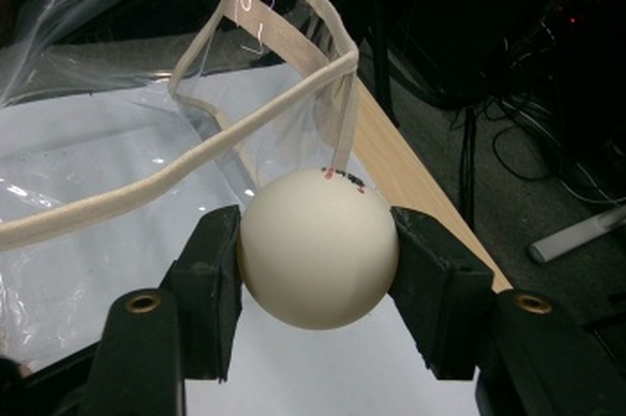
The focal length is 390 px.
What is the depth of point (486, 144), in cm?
149.9
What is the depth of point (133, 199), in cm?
12.4
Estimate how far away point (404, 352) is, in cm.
33.7
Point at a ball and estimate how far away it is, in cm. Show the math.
Pixel: (316, 248)
Edges: (298, 170), (338, 327)
Span in the image = sqrt((338 - 298)^2 + (327 - 170)^2) = 162 px
Actual span ≈ 3.7 cm
Depth = focal length * actual span / span in the image = 390 * 3.7 / 162 = 8.9 cm
